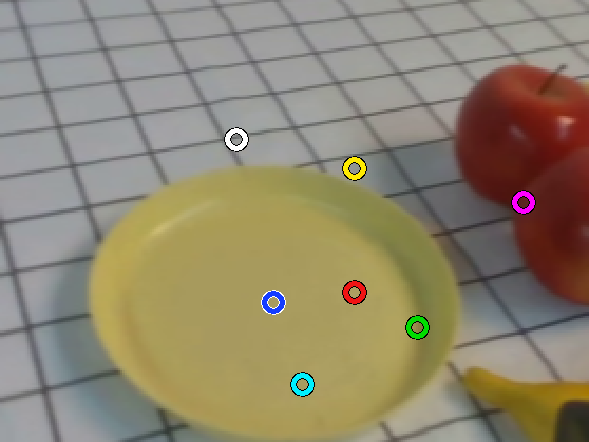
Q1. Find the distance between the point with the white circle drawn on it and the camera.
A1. 56.6 cm

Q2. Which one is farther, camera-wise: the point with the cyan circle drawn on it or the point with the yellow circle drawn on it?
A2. The point with the yellow circle drawn on it

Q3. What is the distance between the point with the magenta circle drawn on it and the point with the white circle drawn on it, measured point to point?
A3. 19.5 cm

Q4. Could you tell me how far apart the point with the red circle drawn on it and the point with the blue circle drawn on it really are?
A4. 4.4 cm

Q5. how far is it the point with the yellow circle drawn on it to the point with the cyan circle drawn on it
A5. 17.4 cm

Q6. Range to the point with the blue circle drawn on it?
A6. 45.8 cm

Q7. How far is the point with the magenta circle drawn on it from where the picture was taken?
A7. 45.8 cm

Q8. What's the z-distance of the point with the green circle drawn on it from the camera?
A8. 44.9 cm

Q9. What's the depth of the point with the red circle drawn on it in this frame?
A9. 46.5 cm

